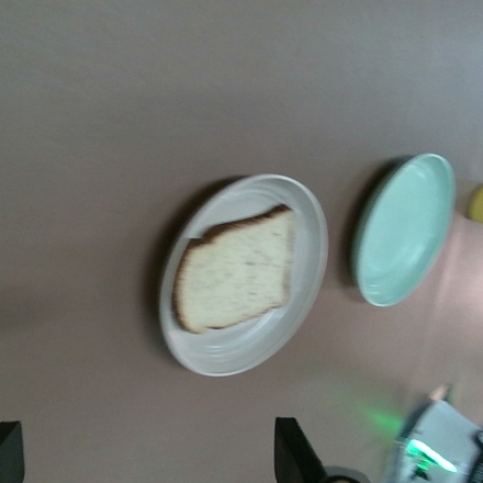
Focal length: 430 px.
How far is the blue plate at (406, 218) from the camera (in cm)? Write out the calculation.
Real size ≈ 19.4 cm
Edge pixels: (372, 304), (432, 154)
Apparent size = √((432 − 372)² + (304 − 154)²) = 162 px
Distance = focal length × real size ÷ apparent size = 430 × 19.4 ÷ 162 = 51.5 cm
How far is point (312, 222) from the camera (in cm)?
42.1
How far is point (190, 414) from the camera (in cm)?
45.2
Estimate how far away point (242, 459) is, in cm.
54.0
